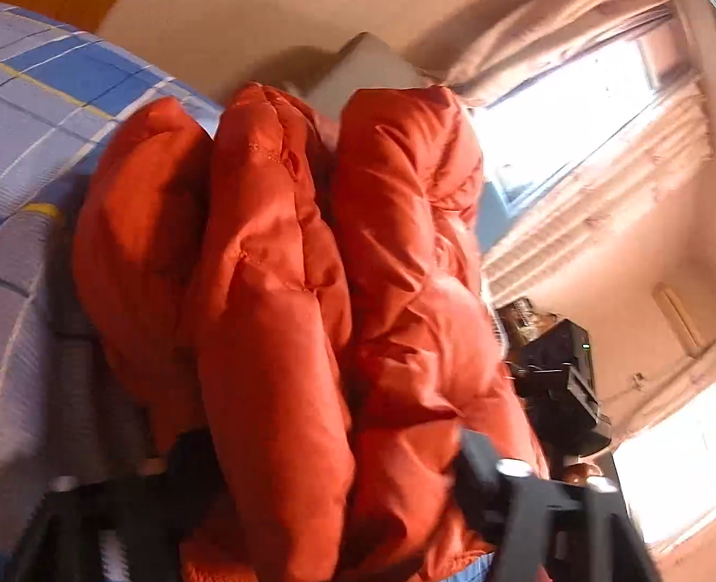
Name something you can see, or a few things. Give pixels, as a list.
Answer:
- curtained window [572,120]
- orange puffer jacket [276,304]

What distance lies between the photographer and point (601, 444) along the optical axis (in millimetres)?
208

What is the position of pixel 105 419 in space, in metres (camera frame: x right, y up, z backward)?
(-0.109, -0.053, -0.105)

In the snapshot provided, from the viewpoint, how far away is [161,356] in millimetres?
98

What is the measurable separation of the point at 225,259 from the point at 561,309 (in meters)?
2.975

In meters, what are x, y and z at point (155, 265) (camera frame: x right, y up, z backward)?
(-0.067, 0.010, -0.097)

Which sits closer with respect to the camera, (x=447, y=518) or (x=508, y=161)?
(x=447, y=518)

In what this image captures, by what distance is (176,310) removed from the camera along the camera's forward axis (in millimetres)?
97

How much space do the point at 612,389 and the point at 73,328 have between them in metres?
3.743

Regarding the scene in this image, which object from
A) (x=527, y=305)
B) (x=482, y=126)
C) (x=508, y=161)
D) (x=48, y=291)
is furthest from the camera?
(x=527, y=305)

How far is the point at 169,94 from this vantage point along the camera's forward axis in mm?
300

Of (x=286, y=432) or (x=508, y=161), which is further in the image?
(x=508, y=161)

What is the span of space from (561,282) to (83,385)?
2.744 meters

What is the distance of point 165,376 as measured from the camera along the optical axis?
0.102 m

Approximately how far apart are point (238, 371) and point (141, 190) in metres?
0.079

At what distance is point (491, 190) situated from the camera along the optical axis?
4.571 feet

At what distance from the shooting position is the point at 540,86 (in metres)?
1.265

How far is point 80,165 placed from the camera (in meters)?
0.159
